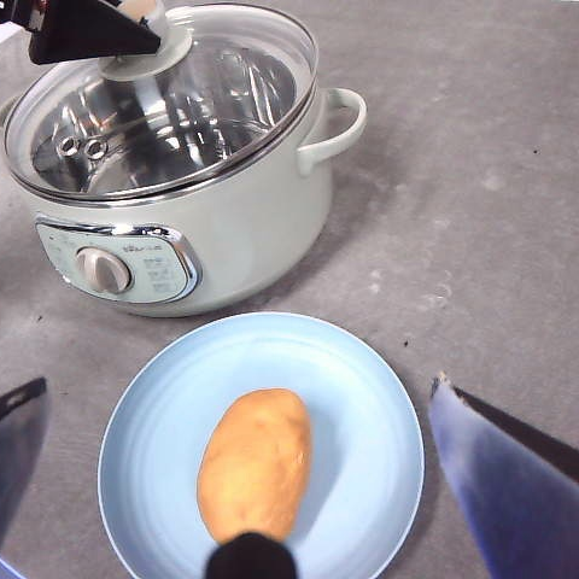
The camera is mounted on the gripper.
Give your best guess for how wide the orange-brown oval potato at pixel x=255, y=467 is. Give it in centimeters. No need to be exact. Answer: That'd be about 6 cm.
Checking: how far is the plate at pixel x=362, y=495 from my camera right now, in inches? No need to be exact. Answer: The plate at pixel x=362, y=495 sits about 13 in away.
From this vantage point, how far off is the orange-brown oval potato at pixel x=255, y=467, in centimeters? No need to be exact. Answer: Its depth is about 29 cm.
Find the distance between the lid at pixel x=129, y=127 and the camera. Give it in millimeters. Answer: It's about 491 mm away.
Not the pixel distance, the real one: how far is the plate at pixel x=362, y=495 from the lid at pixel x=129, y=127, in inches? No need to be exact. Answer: Close to 14 in.
